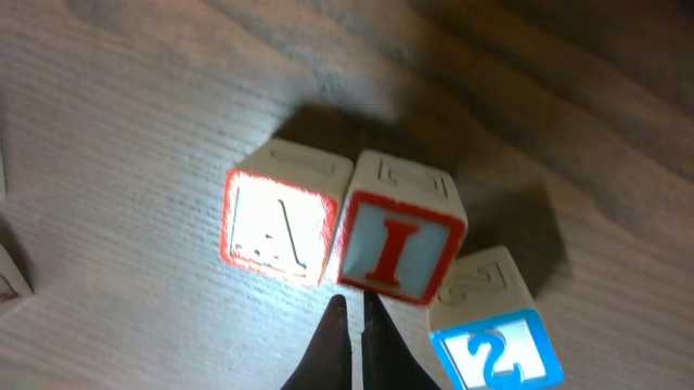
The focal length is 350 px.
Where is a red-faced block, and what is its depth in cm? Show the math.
Location: (403, 221)
Opposite edges: (343, 212), (460, 245)
Apparent size = √((460 - 343)² + (245 - 212)²) = 122 px
True size ≈ 2.9 cm
Distance = focal length · true size / apparent size = 350 · 2.9 / 122 = 8.3 cm
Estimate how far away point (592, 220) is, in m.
0.109
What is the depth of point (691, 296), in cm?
11.4
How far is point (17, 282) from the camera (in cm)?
15.4
